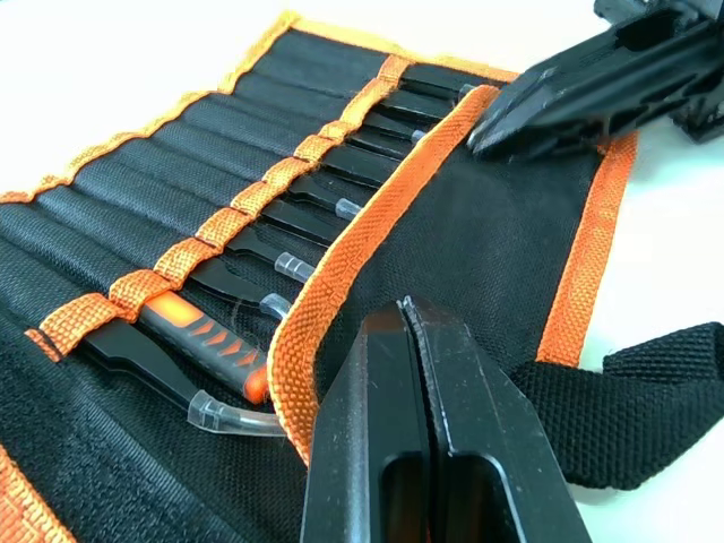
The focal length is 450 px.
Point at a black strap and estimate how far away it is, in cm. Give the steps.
Position in the image: (635, 385)
Endpoints: (617, 351), (644, 482)
Size in the image = √((644 − 617)² + (482 − 351)²) = 134 px
True size ≈ 2.7 cm
Distance = focal length × true size ÷ size in the image = 450 × 2.7 ÷ 134 = 9.1 cm
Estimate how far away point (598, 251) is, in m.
0.119
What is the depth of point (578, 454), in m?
0.080
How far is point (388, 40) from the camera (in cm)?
20.4
